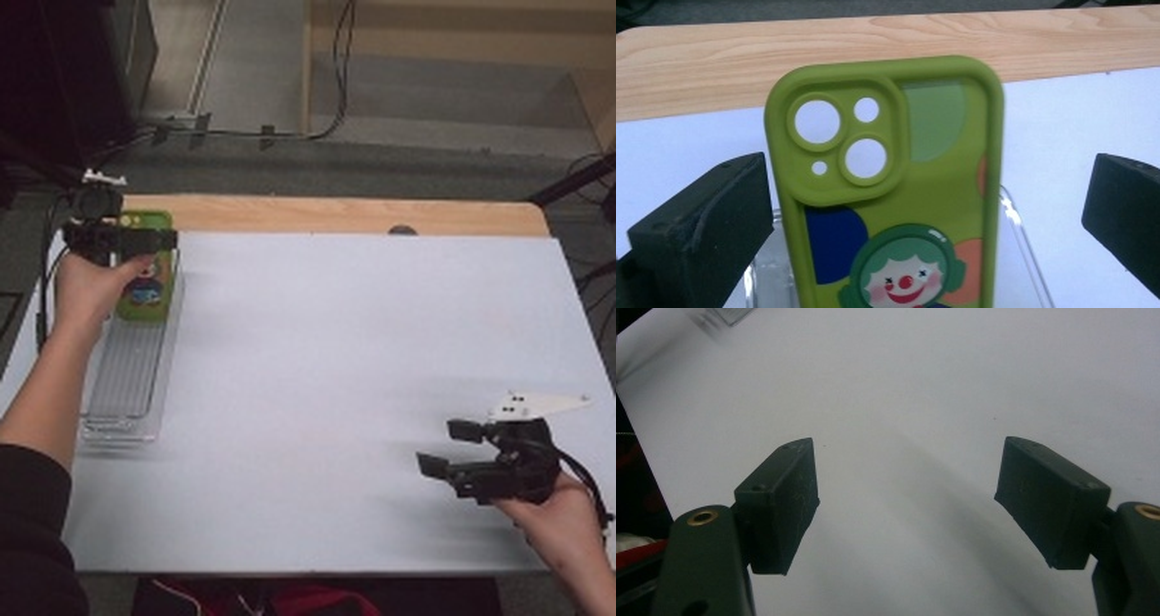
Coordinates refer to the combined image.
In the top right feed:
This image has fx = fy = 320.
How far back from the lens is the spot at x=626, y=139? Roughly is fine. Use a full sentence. From the lens, the spot at x=626, y=139 is about 19 centimeters away.
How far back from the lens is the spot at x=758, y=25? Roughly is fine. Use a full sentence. From the lens, the spot at x=758, y=25 is about 27 centimeters away.
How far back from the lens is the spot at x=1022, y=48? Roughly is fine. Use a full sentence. From the lens, the spot at x=1022, y=48 is about 30 centimeters away.
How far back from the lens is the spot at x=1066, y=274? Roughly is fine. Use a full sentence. From the lens, the spot at x=1066, y=274 is about 19 centimeters away.
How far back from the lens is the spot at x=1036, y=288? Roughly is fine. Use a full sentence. From the lens, the spot at x=1036, y=288 is about 19 centimeters away.
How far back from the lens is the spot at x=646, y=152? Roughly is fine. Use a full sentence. From the lens, the spot at x=646, y=152 is about 19 centimeters away.
